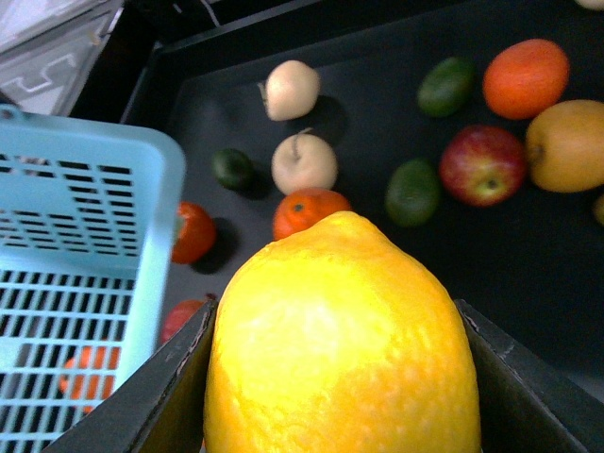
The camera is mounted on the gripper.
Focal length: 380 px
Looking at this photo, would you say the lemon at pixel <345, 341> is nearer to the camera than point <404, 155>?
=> Yep
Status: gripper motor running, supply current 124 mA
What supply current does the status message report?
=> 124 mA
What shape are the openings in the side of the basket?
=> Long, narrow rectangles
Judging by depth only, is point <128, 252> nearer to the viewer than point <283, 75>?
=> Yep
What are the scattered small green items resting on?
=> A dark surface
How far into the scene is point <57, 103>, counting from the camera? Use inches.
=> Roughly 26.3 in
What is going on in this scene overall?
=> A gripper holds a large, shiny yellow-orange object close to the camera, above a dark surface. Round and oval items that look like fruit and vegetables, in red, orange, green, cream and yellow, are scattered across the surface. A pale blue slatted basket stands at the left with some reddish items visible through its gaps.
